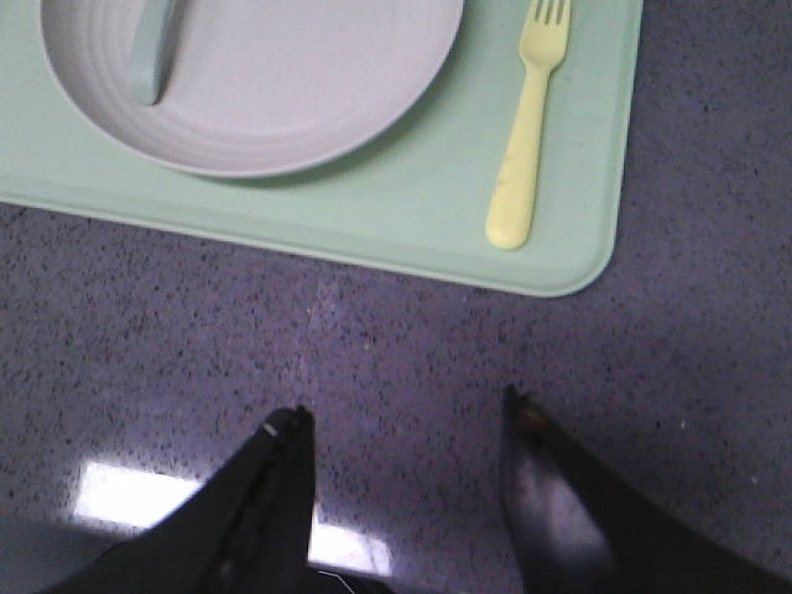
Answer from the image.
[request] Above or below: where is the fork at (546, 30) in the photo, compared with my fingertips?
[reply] Above.
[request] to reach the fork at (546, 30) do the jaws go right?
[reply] Yes.
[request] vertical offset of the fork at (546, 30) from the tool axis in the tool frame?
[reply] Up: 0.082 m.
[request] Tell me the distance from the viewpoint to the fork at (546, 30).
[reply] 0.341 m.
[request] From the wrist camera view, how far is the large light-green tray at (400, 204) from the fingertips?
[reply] 0.217 m.
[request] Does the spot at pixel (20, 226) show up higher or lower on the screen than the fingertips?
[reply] Higher.
